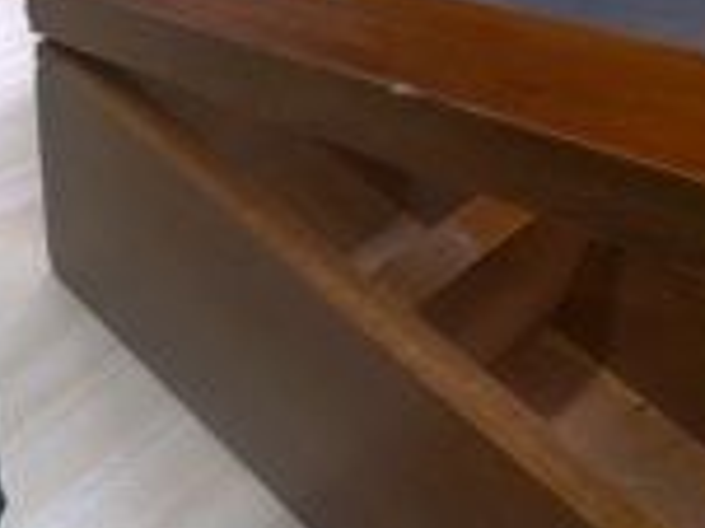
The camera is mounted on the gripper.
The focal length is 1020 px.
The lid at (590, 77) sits 3.9 in from the camera.
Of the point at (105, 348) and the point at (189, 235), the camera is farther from the point at (105, 348).
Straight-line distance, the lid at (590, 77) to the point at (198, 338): 3.1 in.
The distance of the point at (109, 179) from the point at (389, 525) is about 2.6 in.
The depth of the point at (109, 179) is 6.1 in.
